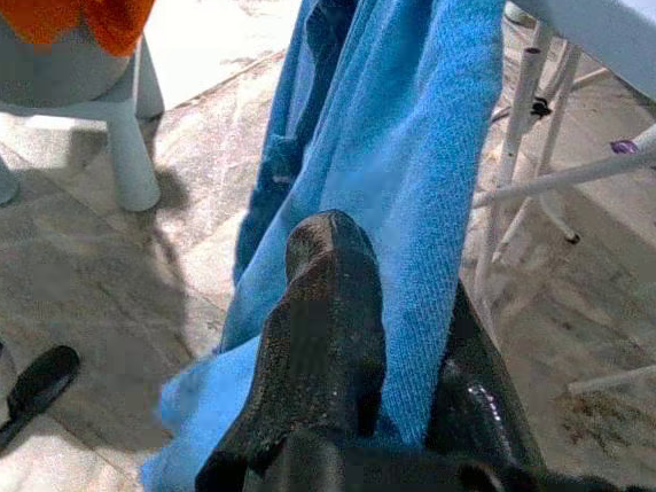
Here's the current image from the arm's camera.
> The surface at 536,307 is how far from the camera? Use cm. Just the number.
107.6
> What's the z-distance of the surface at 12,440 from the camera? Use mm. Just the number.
707
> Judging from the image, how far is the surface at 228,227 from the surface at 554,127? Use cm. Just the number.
70.7
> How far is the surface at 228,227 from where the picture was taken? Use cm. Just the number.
95.6
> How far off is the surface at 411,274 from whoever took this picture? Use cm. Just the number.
6.3
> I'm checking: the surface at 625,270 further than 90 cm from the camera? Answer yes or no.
yes
